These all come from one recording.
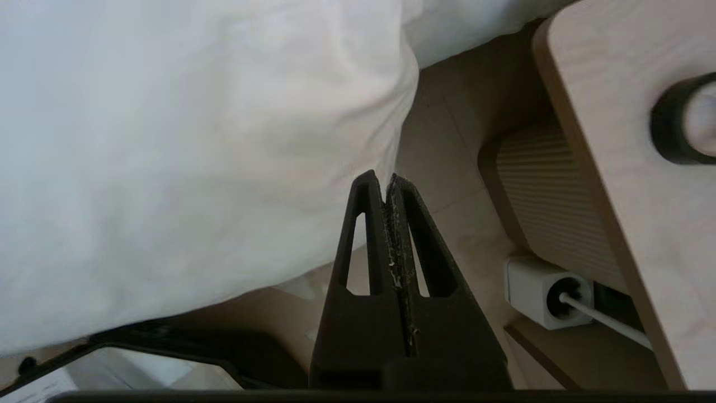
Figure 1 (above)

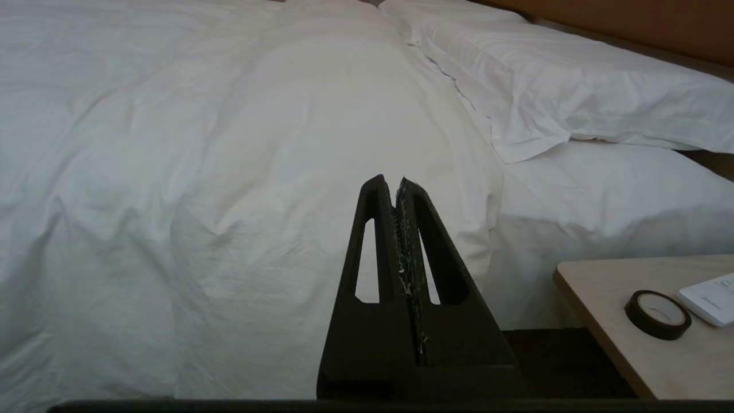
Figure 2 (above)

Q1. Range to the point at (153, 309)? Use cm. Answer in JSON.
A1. {"answer_cm": 46.0}

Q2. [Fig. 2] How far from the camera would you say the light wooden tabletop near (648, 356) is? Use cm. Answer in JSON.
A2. {"answer_cm": 38.4}

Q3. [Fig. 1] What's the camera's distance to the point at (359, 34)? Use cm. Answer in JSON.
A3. {"answer_cm": 15.9}

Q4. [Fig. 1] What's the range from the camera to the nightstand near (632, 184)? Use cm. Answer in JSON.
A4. {"answer_cm": 25.1}

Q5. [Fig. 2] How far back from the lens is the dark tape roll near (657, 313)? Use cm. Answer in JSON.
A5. {"answer_cm": 40.9}

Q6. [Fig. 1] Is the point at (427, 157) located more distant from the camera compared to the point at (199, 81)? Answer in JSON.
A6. {"answer": true}

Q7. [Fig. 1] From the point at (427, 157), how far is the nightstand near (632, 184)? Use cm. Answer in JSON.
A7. {"answer_cm": 52.8}

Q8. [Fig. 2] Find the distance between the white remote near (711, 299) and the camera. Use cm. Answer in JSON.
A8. {"answer_cm": 43.1}

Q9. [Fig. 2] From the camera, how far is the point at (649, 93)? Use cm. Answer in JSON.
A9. {"answer_cm": 60.4}

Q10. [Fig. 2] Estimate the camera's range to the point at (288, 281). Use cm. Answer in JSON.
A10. {"answer_cm": 41.3}

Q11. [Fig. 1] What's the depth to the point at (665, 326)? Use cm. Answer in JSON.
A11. {"answer_cm": 26.7}

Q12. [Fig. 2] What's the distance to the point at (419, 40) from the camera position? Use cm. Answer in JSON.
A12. {"answer_cm": 116.7}

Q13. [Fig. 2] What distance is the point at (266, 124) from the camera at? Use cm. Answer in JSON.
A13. {"answer_cm": 48.3}

